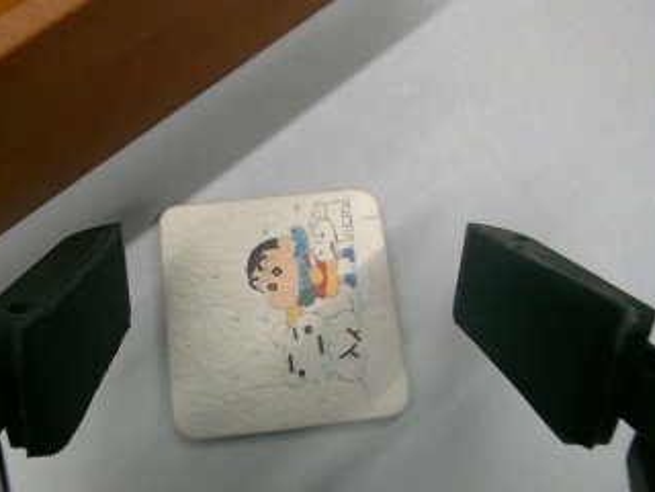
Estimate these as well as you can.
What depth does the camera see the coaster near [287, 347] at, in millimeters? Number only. 109
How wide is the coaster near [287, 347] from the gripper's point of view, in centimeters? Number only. 5.6
